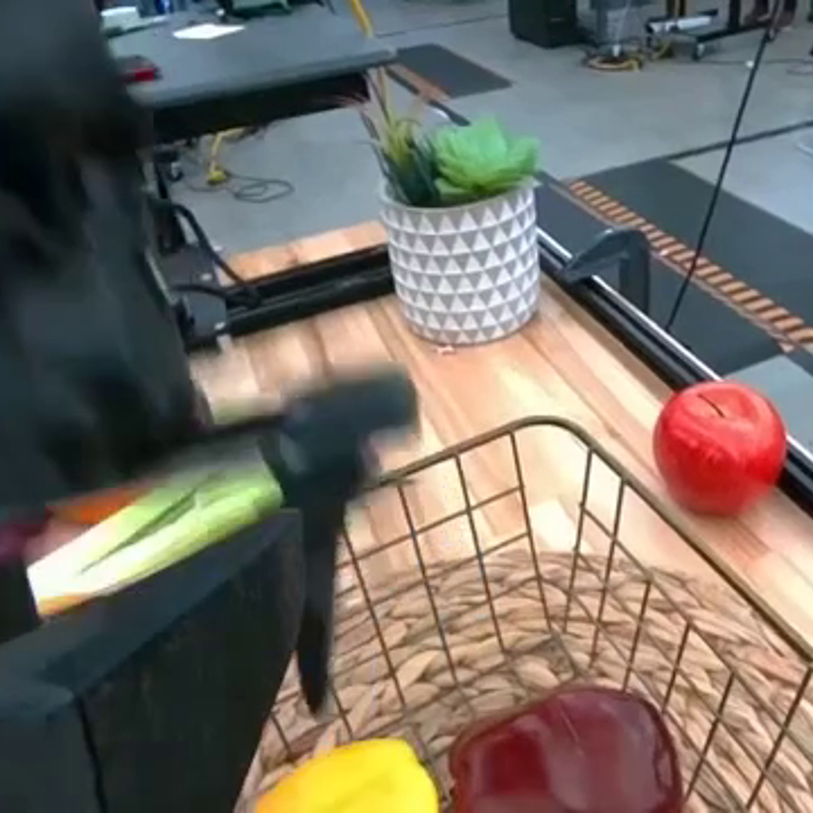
- How much distance separates the camera from the dark red vegetable at (572,755), in cm? No need to be exact. Leave out the unit.
= 27
- Does the end effector have to travel left to line up with the red apple at (719,425)?
= nope
- Along the approach vector, what's the offset from the TCP to the yellow fruit at (366,777), in cm? No need to be exact. Leave out the unit.
= 11
- My camera shows the yellow fruit at (366,777); should I move up or down in this frame to point straight at it?
= down
- Looking at the image, how far left or right of the fingertips is the yellow fruit at (366,777), in cm? No need to be exact.
= 6 to the left
